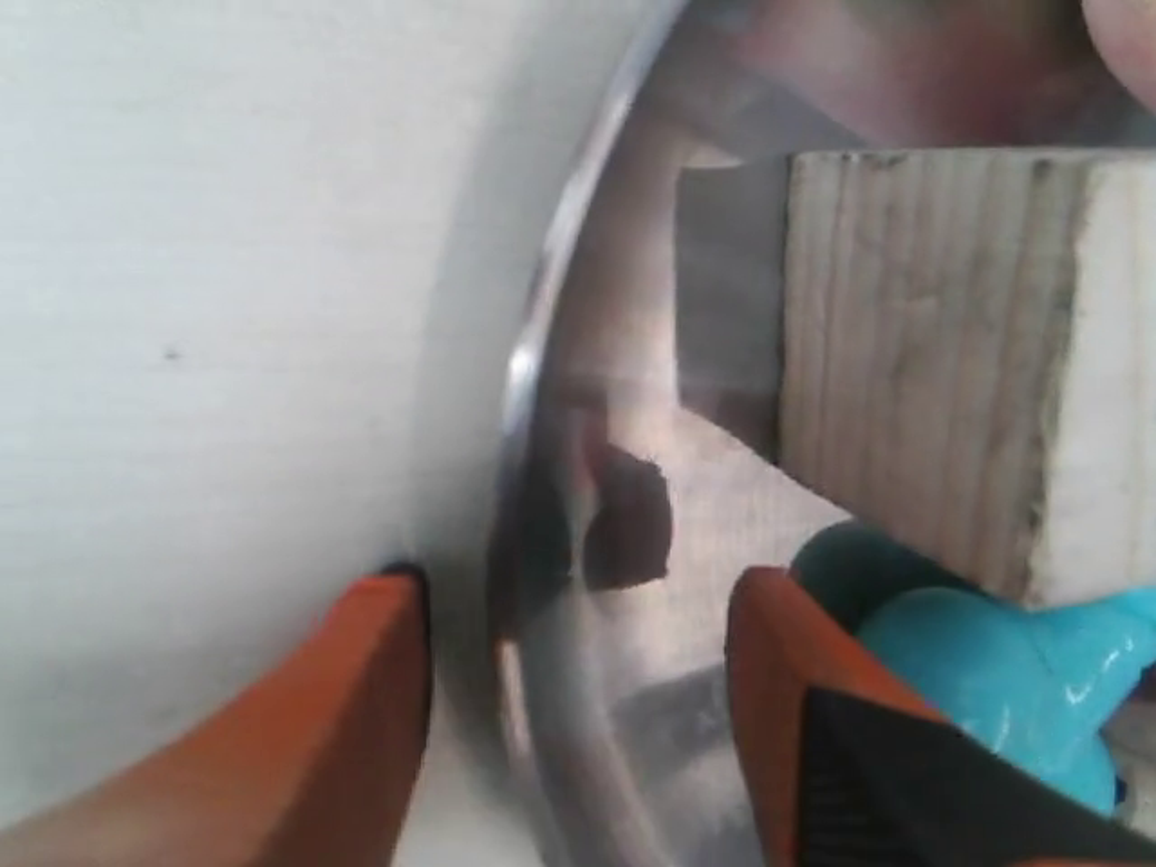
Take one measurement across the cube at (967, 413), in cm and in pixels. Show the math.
Real size ≈ 4.8 cm
Edges: (967, 150), (967, 577)
Size in the image = 577 − 150 = 427 px
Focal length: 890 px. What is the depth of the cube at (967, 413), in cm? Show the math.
Distance = focal length × real size / size in the image = 890 × 4.8 / 427 = 10.0 cm
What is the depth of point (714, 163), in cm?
11.8
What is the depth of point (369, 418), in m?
0.113
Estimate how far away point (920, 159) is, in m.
0.104
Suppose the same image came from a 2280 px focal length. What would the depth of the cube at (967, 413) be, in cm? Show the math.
Distance = focal length × real size / size in the image = 2280 × 4.8 / 427 = 25.6 cm
